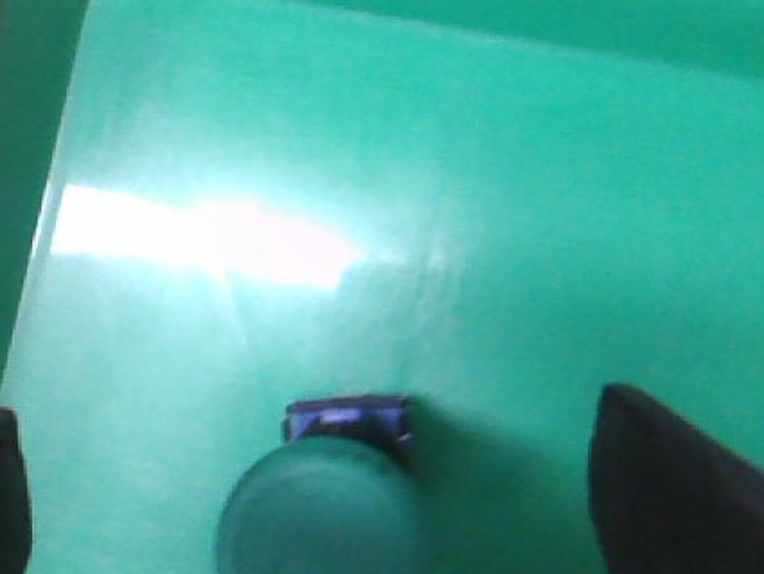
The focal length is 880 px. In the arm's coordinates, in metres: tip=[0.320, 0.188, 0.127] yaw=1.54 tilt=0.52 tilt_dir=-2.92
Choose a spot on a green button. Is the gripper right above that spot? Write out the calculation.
Green button: at (324, 553)
Where the gripper would land: (352, 435)
Offset right in the image ≈ -0.004 m
Offset up in the image ≈ -0.019 m
Image right, in the arm's axes = (cos(yaw), sin(yaw)) = (cos(1.54), sin(1.54)) = (0.031, 1.000)
Image up, in the arm's axes = (-sin(yaw), cos(yaw)) = (-1.000, 0.031)
Move = offset right · image right + offset up · image up = -0.004 · (0.031, 1.000) + (-0.019) · (-1.000, 0.031) = (0.019, -0.005) m
Target = tip + move = (0.320, 0.188) + (0.019, -0.005) = (0.339, 0.183) m
Distance to move = √(0.019² + (-0.005)²) = 0.01965 m
Lined up (within 0.02 m)? 0.01965 < 0.02, so yes
